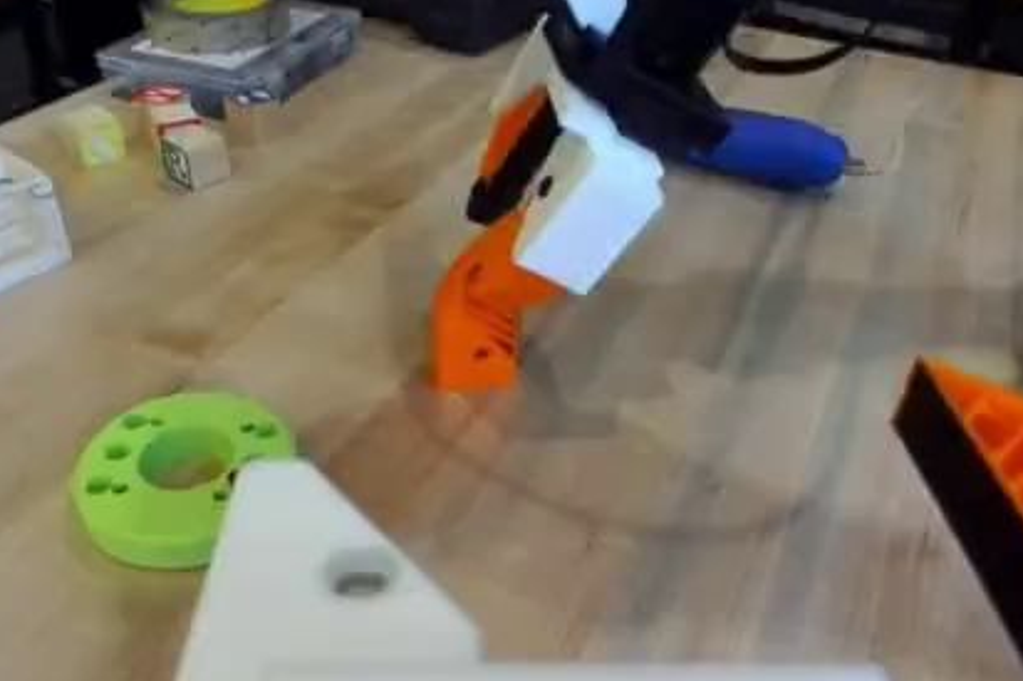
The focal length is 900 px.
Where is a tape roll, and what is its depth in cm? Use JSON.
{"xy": [209, 13], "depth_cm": 69.4}
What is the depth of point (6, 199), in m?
0.495
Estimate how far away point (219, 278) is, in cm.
51.4
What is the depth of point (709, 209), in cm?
60.3
